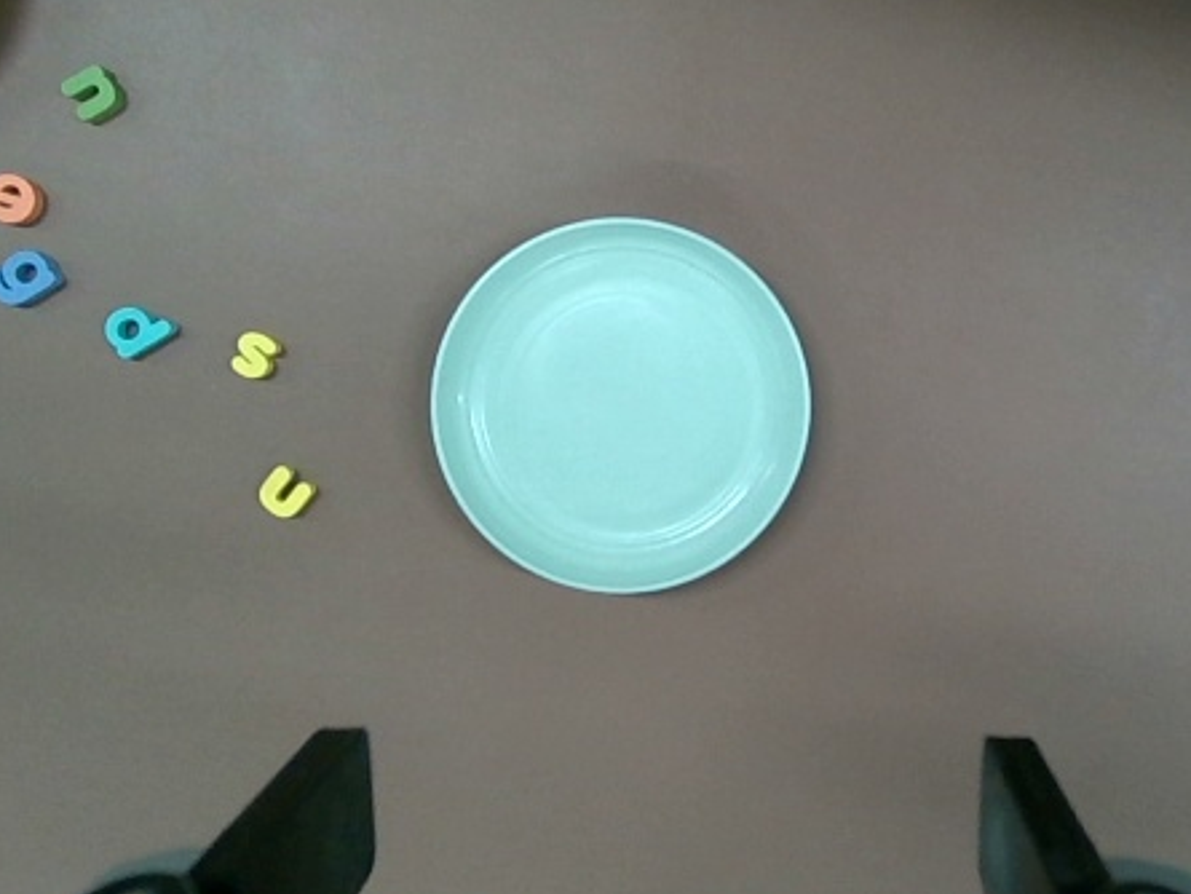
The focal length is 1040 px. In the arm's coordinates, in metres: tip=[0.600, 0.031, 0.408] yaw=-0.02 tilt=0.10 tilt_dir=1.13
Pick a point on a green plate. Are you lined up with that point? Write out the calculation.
Green plate: at (619, 384)
Where the gripper would land: (696, 475)
Offset right in the picture ~ -0.040 m
Offset up in the picture ~ 0.050 m
Picture right, in the arm's axes = (cos(yaw), sin(yaw)) = (cos(-0.02), sin(-0.02)) = (1.000, -0.020)
Picture up, in the arm's axes = (-sin(yaw), cos(yaw)) = (0.020, 1.000)
Move = offset right * picture right + offset up * picture up = -0.040 * (1.000, -0.020) + 0.050 * (0.020, 1.000) = (-0.039, 0.051) m
Goal = tip + move = (0.600, 0.031) + (-0.039, 0.051) = (0.561, 0.082) m
Distance to move = sqrt((-0.039)**2 + 0.051**2) = 0.064 m
Lined up (within 0.02 m)? 0.064 >= 0.02, so no
